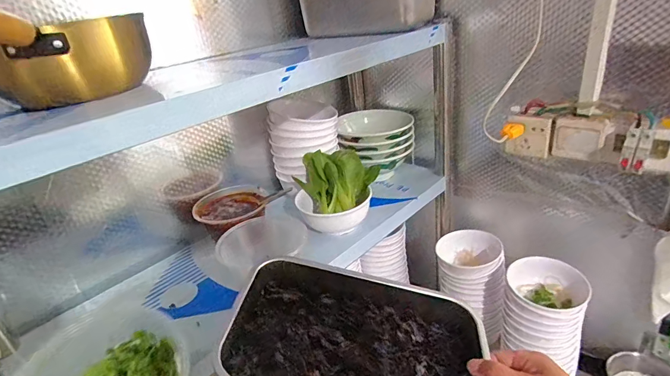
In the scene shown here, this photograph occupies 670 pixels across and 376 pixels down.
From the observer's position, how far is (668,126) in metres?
0.68

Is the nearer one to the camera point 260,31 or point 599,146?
point 599,146

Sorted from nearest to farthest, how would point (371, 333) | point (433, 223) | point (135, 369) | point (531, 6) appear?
point (135, 369) < point (371, 333) < point (531, 6) < point (433, 223)

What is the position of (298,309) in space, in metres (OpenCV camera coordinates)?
(-0.043, 0.144, 0.457)

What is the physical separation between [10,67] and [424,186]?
867 millimetres

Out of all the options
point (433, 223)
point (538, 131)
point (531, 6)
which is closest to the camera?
point (531, 6)

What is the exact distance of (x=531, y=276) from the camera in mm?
861

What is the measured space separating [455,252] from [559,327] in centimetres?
29.4

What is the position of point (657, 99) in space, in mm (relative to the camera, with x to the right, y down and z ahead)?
(576, -158, 692)

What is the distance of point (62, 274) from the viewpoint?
26.04 inches

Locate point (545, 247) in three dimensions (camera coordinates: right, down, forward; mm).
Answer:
(508, 143, 935)

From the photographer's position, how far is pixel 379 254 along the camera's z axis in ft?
3.49

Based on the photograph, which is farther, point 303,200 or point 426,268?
point 426,268

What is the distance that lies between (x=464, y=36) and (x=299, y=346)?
2.462 ft

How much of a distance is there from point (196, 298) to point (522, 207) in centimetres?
75.3

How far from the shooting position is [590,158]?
0.77 metres

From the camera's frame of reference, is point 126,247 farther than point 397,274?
No

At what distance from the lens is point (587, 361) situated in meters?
0.92

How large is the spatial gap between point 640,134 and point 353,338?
0.63 meters

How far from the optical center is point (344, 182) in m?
0.77

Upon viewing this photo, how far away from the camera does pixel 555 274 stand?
2.706 ft

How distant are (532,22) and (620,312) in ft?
2.17

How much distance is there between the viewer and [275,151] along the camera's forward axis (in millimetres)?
854
